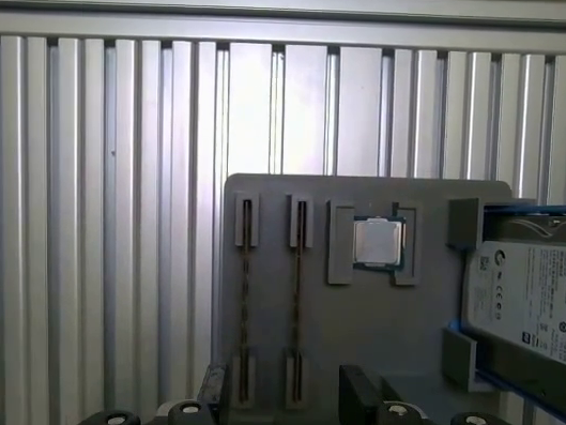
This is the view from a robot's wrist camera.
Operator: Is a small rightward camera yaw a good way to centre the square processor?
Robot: yes
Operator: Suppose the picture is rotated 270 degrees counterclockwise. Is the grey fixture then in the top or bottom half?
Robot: bottom
